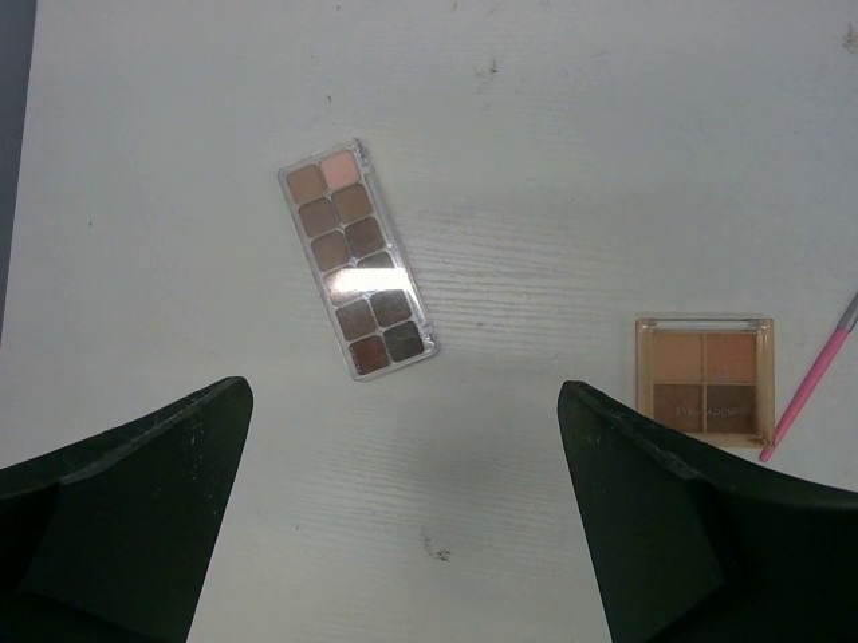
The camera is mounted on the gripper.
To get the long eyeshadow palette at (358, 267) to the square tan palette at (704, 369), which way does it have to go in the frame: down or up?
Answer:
Down
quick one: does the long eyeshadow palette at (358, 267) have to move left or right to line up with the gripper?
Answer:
Right
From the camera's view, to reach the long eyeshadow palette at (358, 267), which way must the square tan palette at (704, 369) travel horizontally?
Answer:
Left
